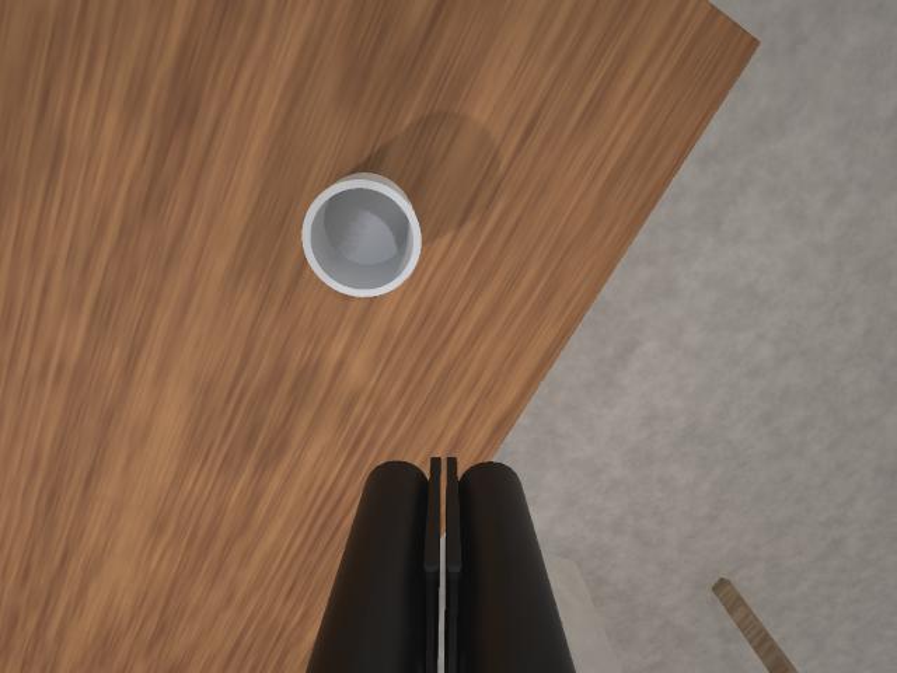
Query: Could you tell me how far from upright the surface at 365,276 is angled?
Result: about 1°
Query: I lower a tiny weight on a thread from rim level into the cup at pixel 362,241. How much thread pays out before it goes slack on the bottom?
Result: about 0.059 m
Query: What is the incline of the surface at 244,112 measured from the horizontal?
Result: about 0°
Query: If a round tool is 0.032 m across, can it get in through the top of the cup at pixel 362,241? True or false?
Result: true
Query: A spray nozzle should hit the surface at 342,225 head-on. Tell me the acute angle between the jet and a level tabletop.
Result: about 90°
